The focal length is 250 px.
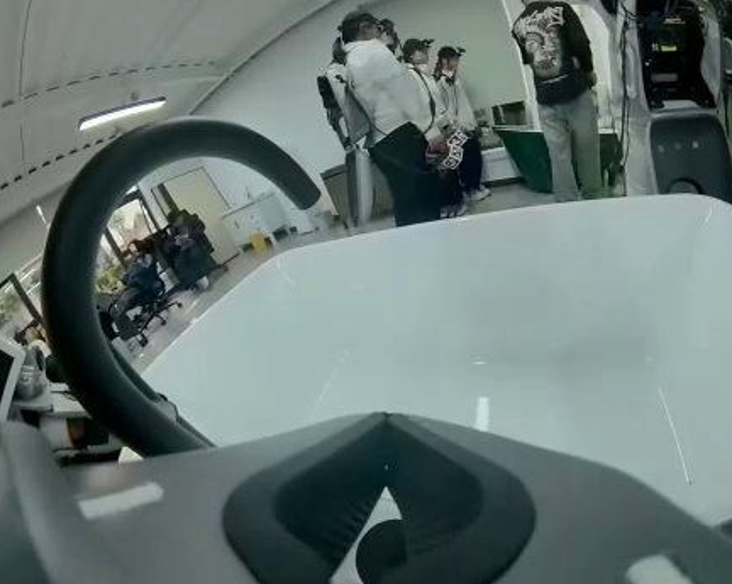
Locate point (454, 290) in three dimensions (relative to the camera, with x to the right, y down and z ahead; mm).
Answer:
(255, -5, 705)

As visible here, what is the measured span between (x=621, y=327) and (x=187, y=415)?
119.9cm

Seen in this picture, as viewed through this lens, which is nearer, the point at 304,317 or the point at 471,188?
the point at 304,317

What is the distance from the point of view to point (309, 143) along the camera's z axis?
123.18 inches

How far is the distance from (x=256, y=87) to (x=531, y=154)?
351.4 centimetres

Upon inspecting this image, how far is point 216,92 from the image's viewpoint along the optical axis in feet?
9.87

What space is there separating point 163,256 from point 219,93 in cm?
254.3

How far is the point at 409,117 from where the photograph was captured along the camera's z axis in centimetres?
101.3

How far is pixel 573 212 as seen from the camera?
492 mm

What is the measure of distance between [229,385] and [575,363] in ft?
3.34

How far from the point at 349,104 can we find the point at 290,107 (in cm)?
261.7

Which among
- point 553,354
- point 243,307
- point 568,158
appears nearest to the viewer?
point 553,354

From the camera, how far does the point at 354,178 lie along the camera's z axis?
1276 mm

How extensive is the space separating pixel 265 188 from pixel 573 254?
4.16m

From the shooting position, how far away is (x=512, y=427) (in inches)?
21.69

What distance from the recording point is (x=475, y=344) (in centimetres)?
74.2

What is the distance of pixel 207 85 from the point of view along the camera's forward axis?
9.302ft

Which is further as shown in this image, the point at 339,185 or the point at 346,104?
the point at 339,185

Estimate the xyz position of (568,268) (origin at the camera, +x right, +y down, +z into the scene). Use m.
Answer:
(0.517, -0.062, 0.540)

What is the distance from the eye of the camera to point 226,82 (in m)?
2.88

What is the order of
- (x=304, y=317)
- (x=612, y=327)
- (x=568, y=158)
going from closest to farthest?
(x=612, y=327), (x=304, y=317), (x=568, y=158)

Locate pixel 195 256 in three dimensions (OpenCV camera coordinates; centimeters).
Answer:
(-235.6, -48.5, 321.8)

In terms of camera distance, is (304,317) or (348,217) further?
(348,217)
